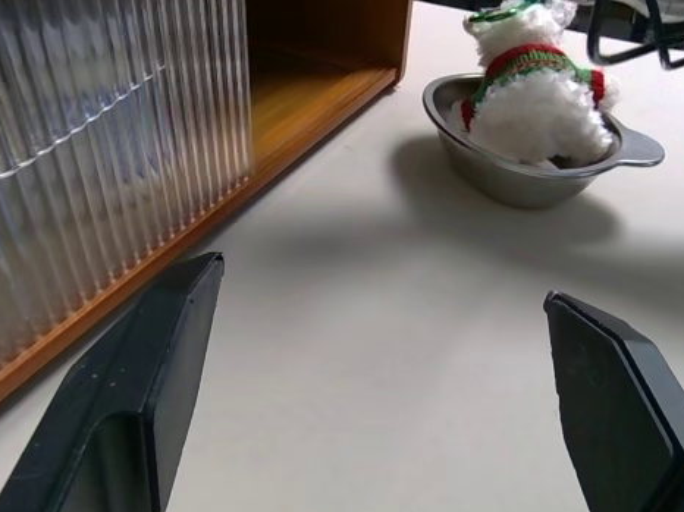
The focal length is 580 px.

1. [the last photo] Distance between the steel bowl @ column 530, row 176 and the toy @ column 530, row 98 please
about 5.2 cm
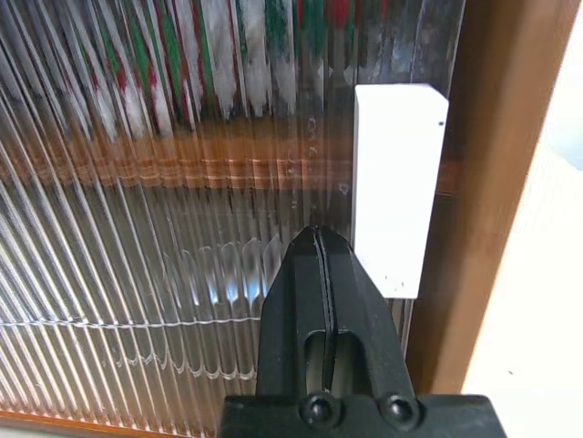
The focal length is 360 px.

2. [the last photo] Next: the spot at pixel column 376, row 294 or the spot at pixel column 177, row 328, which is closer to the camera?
the spot at pixel column 376, row 294
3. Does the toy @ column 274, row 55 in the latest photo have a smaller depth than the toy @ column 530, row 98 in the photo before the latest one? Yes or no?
yes
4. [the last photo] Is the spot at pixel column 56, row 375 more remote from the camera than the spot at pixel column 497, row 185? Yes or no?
yes
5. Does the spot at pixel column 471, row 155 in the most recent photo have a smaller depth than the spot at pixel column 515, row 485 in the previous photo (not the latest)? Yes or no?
yes
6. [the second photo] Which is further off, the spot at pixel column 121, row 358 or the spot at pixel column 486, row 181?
the spot at pixel column 121, row 358
